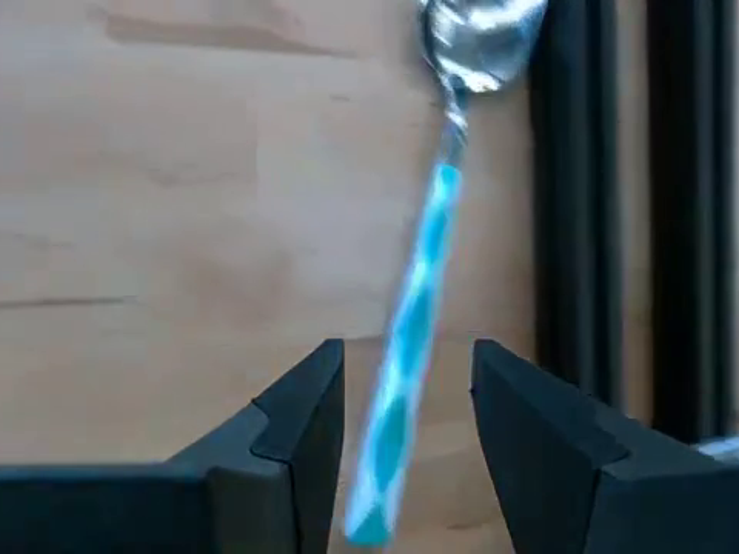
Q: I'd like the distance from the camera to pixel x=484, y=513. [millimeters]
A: 184
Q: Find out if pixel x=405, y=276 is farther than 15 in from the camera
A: no
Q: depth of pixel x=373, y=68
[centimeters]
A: 16.3
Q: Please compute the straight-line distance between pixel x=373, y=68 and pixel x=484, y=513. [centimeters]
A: 16.3
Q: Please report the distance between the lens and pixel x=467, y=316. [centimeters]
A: 17.8
